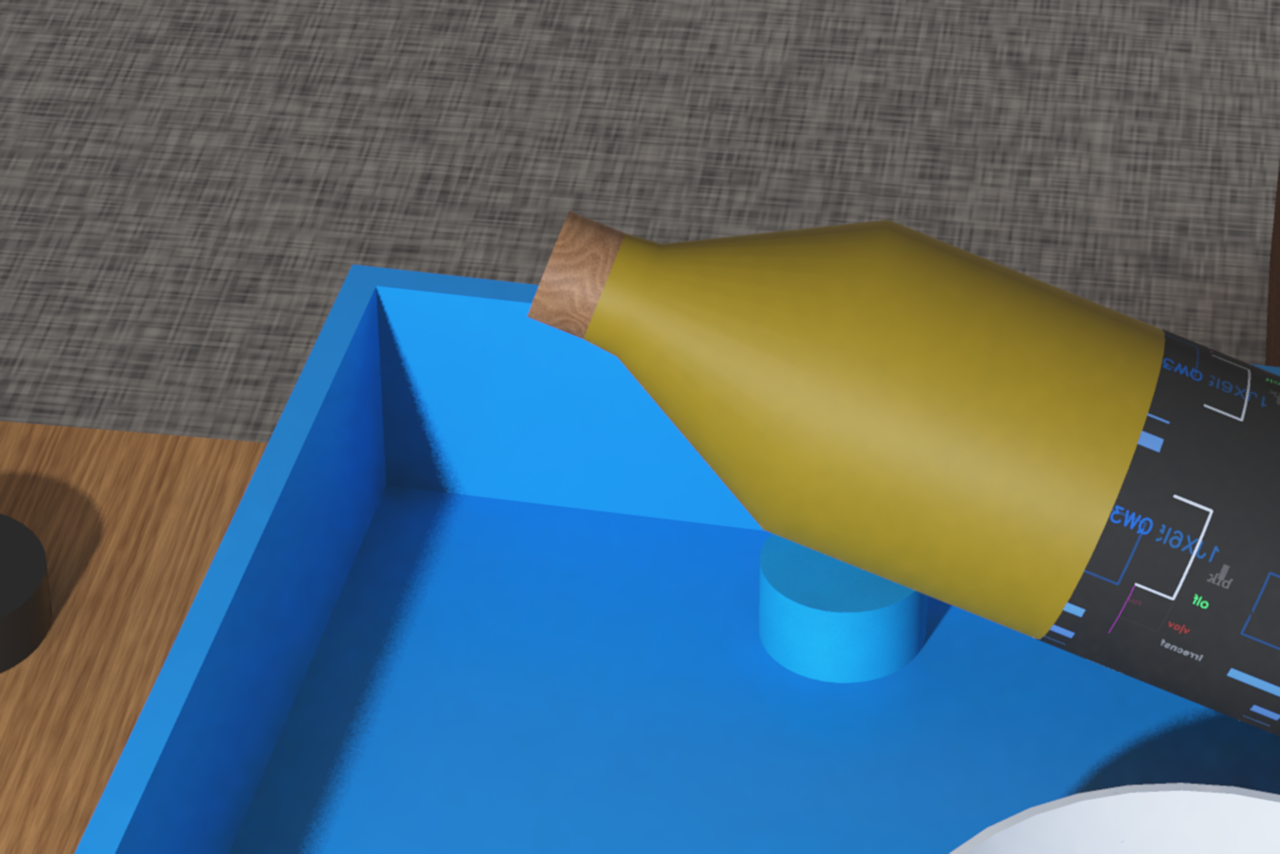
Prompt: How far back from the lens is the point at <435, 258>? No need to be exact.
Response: ~306 cm

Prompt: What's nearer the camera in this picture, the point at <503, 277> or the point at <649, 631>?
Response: The point at <649, 631>

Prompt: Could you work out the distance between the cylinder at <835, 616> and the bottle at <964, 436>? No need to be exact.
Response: ~12 cm

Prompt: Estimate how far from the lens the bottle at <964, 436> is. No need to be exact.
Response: ~107 cm

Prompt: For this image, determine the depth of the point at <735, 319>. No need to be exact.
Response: ~108 cm

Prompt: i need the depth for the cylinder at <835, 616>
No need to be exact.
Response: ~118 cm

